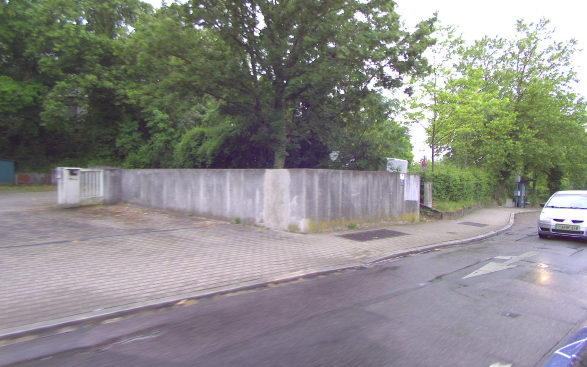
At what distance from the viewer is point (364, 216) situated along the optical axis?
11.1m

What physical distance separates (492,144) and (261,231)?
26469 millimetres

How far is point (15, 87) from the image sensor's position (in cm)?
2277

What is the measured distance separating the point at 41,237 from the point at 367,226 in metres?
8.53

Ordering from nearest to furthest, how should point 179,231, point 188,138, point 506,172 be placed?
1. point 179,231
2. point 188,138
3. point 506,172

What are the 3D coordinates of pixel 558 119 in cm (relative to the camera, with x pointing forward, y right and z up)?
(2644, 2018, 467)

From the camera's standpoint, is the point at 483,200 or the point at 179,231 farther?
the point at 483,200

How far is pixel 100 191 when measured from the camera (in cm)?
1150

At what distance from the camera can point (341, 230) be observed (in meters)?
9.94

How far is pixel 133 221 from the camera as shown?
30.8 feet

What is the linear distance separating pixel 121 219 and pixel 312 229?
5283 mm

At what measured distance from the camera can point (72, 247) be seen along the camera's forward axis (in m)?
6.53

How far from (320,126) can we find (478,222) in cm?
724

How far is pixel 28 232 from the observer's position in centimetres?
737

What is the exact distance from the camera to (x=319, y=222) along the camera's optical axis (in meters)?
9.78

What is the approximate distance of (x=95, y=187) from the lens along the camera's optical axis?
11399 millimetres

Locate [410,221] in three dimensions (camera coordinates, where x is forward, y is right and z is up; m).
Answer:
(12.82, 4.34, -1.35)

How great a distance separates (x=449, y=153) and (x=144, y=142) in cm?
2885

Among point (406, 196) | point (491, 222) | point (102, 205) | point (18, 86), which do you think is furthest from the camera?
point (18, 86)

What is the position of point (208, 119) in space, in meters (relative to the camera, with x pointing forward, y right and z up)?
(20.78, -5.16, 3.76)

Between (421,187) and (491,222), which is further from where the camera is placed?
(421,187)

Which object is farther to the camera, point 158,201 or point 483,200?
point 483,200

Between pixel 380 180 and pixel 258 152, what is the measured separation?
873cm
